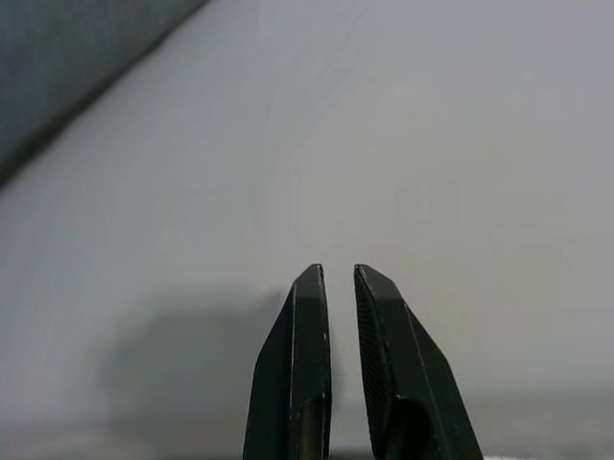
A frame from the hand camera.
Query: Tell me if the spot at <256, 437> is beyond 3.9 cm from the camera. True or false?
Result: True
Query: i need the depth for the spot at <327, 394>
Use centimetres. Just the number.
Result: 6.5
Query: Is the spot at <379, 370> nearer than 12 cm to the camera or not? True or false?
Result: True
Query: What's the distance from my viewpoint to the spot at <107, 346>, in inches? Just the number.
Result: 5.3
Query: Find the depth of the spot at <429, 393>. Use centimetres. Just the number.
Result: 6.5
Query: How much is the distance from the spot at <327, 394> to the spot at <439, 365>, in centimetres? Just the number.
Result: 2.1
